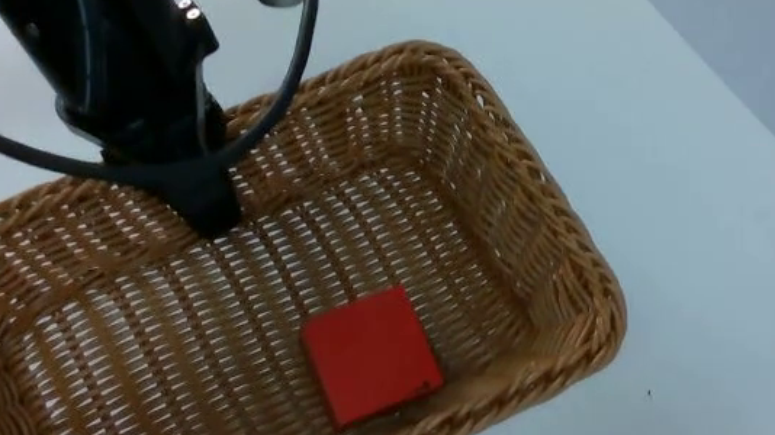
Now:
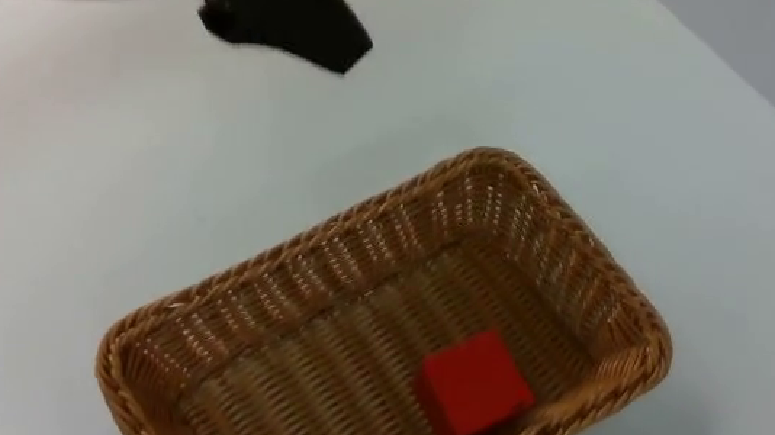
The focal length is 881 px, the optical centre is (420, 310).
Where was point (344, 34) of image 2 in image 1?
moved
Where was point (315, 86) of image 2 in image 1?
hidden
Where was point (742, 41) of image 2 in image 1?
[746, 65]
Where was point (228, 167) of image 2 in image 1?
hidden
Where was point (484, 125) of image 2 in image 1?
hidden
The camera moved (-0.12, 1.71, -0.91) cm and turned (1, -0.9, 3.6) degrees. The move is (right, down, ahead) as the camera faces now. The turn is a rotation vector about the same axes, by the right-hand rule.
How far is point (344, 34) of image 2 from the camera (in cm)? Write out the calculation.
Same point in image 1: it moved, so can't triangulate
Estimated depth: about 40.1 cm
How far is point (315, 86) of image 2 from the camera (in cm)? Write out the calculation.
Same point in image 1: hidden, so can't triangulate
Estimated depth: about 68.5 cm
